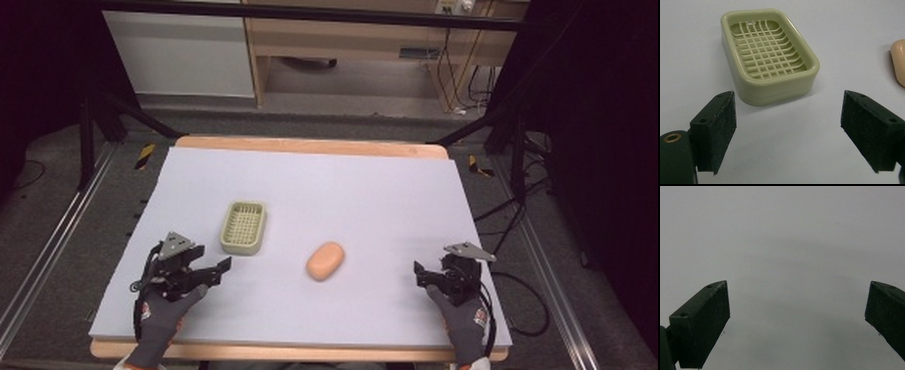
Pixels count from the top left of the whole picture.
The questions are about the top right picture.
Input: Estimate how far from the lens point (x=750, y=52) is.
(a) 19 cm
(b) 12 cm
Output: (a)
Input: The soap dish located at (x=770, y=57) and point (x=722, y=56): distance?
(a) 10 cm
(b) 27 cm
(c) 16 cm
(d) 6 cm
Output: (d)
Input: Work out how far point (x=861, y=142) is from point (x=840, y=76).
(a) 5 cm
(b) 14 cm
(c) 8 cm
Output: (b)
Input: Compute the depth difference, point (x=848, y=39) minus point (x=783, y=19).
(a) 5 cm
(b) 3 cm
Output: (a)
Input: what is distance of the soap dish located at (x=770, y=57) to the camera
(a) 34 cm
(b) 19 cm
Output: (b)
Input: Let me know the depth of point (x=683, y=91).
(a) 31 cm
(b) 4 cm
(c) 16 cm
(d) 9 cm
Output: (c)
